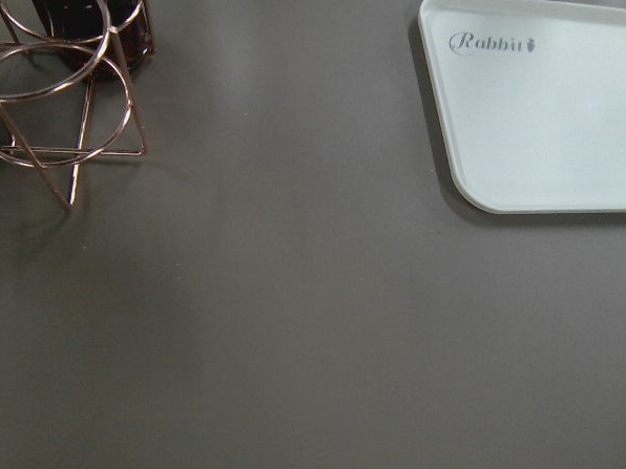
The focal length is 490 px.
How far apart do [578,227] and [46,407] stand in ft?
1.281

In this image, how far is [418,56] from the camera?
0.423 m

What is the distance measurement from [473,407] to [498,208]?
0.147 m

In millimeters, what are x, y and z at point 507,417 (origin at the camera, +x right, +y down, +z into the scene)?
(128, 120, 318)

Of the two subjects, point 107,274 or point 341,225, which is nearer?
point 107,274

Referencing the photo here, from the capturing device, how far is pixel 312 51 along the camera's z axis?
15.93 inches

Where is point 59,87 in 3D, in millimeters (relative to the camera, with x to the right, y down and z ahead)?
(-116, -67, 224)

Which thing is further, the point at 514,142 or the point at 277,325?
the point at 514,142

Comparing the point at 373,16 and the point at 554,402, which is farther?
the point at 373,16

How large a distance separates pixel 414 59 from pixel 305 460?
32.7 cm

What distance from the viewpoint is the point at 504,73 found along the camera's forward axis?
0.430 metres

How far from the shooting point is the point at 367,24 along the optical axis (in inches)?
16.79

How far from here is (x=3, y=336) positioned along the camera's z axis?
285 mm

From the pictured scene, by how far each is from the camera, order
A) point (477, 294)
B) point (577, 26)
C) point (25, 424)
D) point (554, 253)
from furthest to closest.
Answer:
point (577, 26)
point (554, 253)
point (477, 294)
point (25, 424)

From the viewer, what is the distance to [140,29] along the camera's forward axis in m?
0.340

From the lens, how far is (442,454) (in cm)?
30.2

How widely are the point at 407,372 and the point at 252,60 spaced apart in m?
0.264

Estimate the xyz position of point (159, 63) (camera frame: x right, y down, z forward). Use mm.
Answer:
(-117, -130, 374)

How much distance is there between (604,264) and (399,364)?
189 millimetres

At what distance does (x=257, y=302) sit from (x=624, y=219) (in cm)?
30.5

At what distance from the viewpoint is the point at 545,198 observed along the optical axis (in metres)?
0.385

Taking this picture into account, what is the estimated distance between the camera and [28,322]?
11.42 inches

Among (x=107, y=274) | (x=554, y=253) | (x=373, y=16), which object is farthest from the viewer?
(x=373, y=16)
